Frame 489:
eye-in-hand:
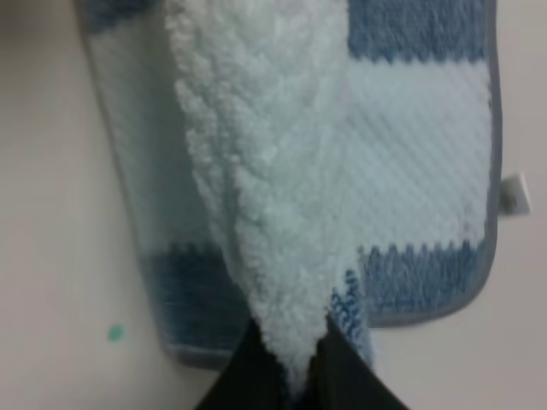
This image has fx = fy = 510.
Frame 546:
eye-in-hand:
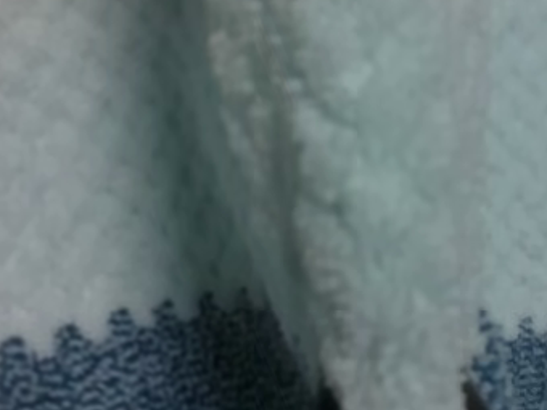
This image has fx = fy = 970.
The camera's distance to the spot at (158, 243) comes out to one hundred sixty-eight millimetres.
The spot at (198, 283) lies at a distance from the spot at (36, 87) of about forty-two millimetres.
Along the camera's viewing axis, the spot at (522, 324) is one hundred ninety-eight millimetres out.
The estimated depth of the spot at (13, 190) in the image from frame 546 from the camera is one hundred sixty-five millimetres.
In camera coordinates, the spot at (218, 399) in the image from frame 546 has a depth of one hundred seventy millimetres.
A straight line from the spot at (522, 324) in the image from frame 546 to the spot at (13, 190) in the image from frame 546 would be one hundred three millimetres long.
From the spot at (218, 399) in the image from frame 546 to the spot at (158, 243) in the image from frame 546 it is twenty-nine millimetres.
